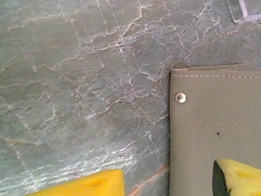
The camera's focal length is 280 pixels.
**Question:** I want the depth gap: how far behind the surface at (222, 180) is the surface at (187, 125)?
**Answer:** Taking the surface at (222, 180) as the reference, the surface at (187, 125) is farther away by 8.3 centimeters.

**Question:** Tell me the distance from the camera to the card holder at (248, 120).
**Answer:** Judging by eye, the card holder at (248, 120) is 15.0 centimeters from the camera.

**Question:** Verify: the surface at (16, 48) has smaller depth from the camera than the surface at (252, 106).
**Answer:** Yes.

**Question:** Depth of the surface at (73, 69) from the viewer?
**Answer:** Relative to the camera, the surface at (73, 69) sits at a depth of 13.4 centimeters.

**Question:** How much is the distance from the card holder at (248, 120) to the surface at (187, 125)?
**Answer:** distance from the card holder at (248, 120) to the surface at (187, 125) is roughly 3.5 centimeters

